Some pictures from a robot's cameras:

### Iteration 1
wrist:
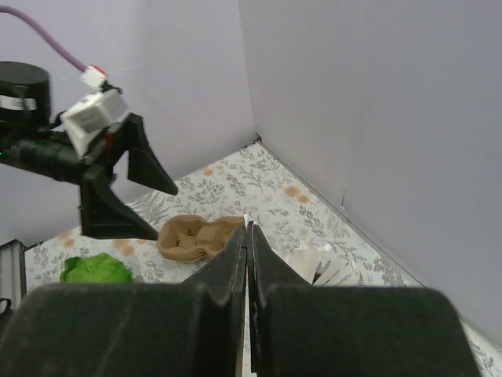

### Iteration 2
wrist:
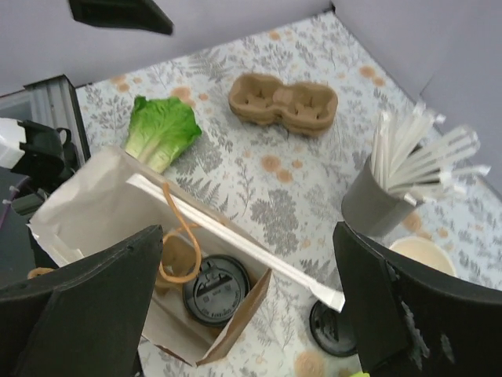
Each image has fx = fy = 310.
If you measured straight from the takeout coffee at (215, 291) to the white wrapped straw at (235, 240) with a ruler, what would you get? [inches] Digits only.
5.6
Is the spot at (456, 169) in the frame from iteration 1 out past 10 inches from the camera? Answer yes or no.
Yes
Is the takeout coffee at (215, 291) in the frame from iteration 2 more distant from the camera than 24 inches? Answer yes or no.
No
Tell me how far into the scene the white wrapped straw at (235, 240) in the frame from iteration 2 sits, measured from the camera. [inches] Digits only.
10.9
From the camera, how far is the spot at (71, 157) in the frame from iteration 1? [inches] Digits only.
13.7
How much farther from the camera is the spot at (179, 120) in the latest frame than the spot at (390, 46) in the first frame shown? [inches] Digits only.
4.8
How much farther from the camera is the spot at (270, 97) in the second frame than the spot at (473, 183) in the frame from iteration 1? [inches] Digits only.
8.6
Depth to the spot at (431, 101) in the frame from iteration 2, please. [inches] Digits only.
26.8
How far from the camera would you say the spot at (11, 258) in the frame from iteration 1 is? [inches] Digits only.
30.3
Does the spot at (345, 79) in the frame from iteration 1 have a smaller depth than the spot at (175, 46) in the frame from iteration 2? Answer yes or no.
Yes
